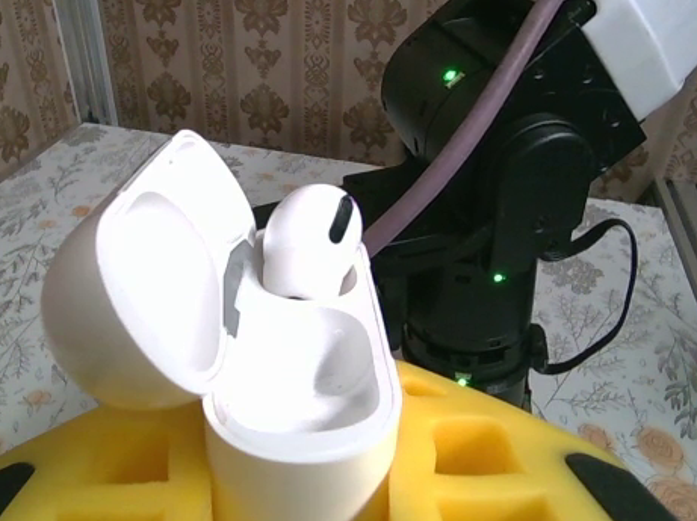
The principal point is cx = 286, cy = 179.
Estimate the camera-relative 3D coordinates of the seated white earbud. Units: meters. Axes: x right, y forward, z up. (0.004, 0.086, -0.008)
